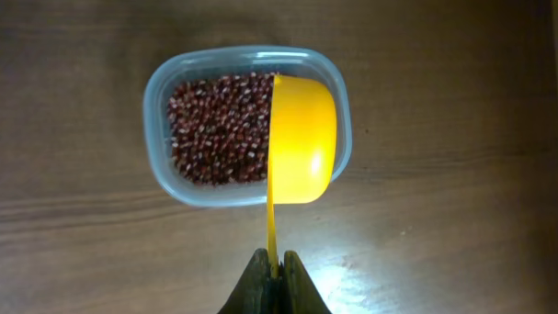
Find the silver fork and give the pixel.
I don't see any silver fork in this image.
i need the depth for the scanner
I'd need a view that shows the scanner, and this one doesn't.
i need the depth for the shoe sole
I can't find the shoe sole in this picture.
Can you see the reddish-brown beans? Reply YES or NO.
YES
